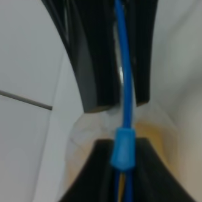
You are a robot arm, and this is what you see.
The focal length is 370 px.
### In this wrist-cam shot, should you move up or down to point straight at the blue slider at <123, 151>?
Up

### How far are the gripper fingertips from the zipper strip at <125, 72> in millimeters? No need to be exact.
Approximately 33 millimetres

